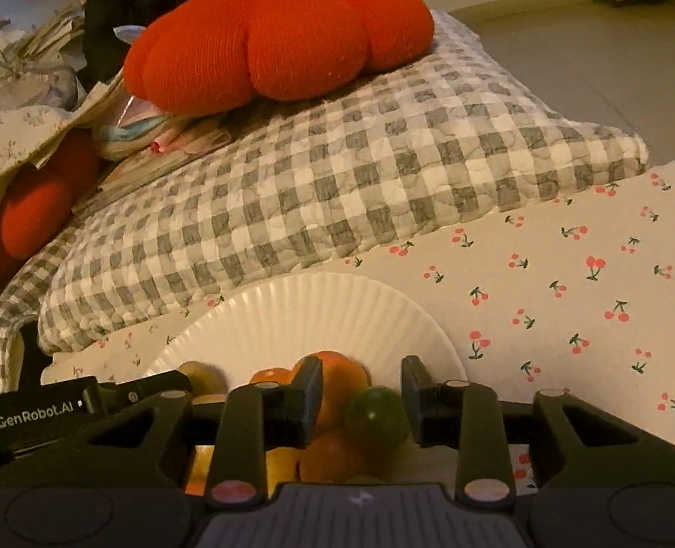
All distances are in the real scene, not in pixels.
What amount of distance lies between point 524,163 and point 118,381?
1.169ft

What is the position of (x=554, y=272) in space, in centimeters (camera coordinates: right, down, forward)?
(12.7, -0.1, 22.8)

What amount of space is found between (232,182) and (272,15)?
0.164 meters

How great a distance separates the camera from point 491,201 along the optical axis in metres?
0.276

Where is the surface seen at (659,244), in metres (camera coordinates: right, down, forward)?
(0.194, -0.017, 0.205)

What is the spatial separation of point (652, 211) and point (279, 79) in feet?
1.038

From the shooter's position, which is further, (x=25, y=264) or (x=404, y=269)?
(x=25, y=264)

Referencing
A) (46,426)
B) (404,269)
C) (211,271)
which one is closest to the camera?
(46,426)

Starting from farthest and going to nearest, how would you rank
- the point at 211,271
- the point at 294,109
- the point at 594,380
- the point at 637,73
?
the point at 637,73
the point at 294,109
the point at 211,271
the point at 594,380

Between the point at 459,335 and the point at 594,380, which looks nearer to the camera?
the point at 594,380

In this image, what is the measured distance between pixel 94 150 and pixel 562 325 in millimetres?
649

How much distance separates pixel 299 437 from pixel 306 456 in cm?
7.6

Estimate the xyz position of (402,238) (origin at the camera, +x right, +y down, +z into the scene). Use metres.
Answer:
(0.046, -0.025, 0.298)

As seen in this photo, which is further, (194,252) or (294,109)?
(294,109)

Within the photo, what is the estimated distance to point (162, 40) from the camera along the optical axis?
36.2cm

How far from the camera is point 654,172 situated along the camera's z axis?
236mm

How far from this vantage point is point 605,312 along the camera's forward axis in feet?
0.647

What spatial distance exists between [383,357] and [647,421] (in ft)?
0.434

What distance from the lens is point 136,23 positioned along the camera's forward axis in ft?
2.834

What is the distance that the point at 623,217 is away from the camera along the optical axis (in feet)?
0.748

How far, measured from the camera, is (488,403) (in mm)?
86

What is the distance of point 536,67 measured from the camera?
1.237 metres

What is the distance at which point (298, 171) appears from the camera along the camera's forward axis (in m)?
0.313
